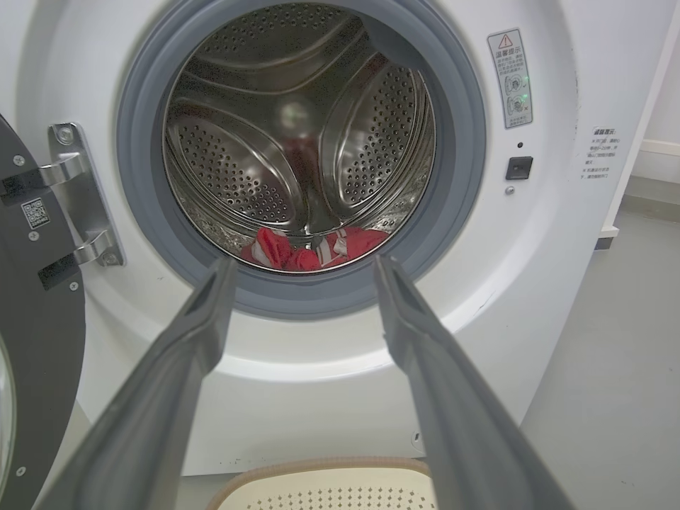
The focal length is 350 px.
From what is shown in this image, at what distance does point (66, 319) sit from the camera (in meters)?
0.282

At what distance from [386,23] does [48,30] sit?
261 millimetres

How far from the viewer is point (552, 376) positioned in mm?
731

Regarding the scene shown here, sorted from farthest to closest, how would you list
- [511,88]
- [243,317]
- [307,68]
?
[307,68] > [243,317] > [511,88]

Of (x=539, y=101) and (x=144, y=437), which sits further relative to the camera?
(x=539, y=101)

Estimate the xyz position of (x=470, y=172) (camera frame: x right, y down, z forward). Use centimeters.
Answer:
(12.5, -8.0, 34.5)

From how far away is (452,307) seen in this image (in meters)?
0.429

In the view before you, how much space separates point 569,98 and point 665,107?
1619 mm

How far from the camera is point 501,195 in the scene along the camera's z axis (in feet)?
1.196

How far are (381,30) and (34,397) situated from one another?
426 millimetres

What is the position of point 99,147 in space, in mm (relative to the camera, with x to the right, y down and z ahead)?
(-214, -96, 291)

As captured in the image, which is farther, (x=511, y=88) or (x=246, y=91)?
(x=246, y=91)

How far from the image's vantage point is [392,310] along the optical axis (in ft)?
0.275

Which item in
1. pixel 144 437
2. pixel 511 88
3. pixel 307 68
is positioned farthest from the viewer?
pixel 307 68

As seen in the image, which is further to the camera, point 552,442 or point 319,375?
point 552,442

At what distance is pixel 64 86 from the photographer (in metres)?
0.262

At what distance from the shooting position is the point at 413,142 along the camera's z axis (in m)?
0.724

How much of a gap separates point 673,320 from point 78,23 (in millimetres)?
1218

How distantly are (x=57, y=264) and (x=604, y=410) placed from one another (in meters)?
0.863

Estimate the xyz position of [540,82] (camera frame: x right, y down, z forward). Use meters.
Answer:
(0.175, -0.151, 0.311)

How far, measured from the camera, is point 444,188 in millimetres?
367

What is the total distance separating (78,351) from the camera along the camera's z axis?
0.295m

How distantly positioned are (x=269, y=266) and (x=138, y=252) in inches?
8.18
